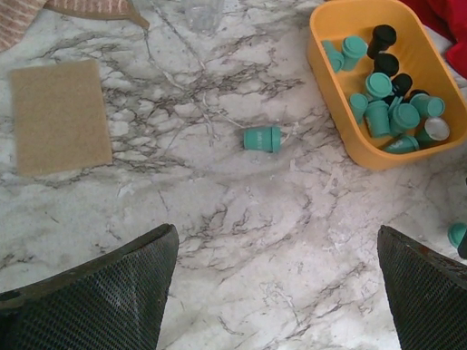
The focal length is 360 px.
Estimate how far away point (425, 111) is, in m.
0.449
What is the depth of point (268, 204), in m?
0.429
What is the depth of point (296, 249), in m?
0.415
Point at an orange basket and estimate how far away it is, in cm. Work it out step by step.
Position in the image: (337, 20)
Edges: (325, 103), (438, 54)
Apparent span = sqrt((438 - 325)**2 + (103 - 54)**2) = 123 px
Actual span ~ 16.6 cm
Distance from the camera = focal length * actual span / apparent span = 360 * 16.6 / 123 = 48.6 cm
